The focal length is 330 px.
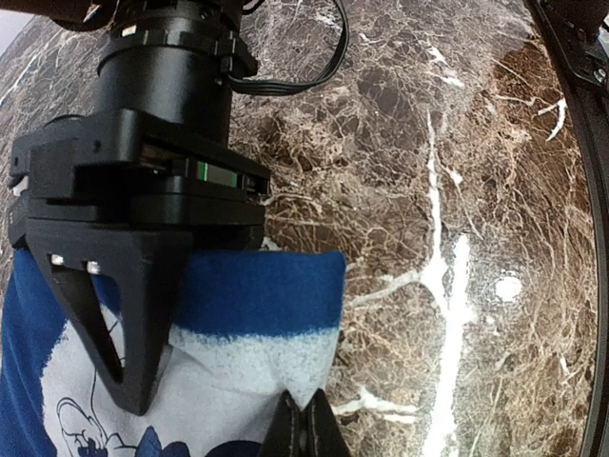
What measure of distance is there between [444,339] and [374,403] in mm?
44

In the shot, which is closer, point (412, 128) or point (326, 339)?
point (326, 339)

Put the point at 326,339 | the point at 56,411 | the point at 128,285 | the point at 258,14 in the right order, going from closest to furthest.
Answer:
the point at 128,285, the point at 326,339, the point at 56,411, the point at 258,14

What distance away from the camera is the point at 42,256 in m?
0.085

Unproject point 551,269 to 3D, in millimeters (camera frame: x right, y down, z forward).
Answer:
(140, 22, 141)

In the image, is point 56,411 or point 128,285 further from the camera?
point 56,411

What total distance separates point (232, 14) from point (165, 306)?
10.8cm

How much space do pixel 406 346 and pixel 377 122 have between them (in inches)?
4.89

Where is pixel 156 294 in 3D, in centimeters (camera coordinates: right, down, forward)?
(-3.7, 1.7, 8.0)

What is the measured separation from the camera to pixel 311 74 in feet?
0.654

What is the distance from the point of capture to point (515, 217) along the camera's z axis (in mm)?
153

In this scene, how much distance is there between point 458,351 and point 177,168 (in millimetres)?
142

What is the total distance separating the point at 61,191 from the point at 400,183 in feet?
0.500

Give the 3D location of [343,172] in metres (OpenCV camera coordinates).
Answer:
(0.026, -0.030, 0.172)

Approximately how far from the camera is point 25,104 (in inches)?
9.46

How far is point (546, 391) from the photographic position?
0.392 ft

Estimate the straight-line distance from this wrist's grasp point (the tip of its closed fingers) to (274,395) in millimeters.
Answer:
12

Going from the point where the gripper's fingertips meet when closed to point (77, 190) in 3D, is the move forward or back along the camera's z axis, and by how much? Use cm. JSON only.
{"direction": "back", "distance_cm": 2.2}

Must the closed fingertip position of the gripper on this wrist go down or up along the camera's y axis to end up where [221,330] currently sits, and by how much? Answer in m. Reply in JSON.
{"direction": "up", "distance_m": 0.021}

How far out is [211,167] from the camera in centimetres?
9.8

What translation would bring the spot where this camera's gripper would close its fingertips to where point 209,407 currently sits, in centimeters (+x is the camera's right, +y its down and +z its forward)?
(-3.5, 1.3, 1.5)

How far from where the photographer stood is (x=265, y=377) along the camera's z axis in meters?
0.100

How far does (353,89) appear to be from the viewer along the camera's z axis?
192 millimetres

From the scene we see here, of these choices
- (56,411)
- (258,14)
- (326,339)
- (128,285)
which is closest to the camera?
(128,285)

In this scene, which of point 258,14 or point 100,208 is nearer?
point 100,208

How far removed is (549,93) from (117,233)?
0.278m

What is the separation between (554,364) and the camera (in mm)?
124
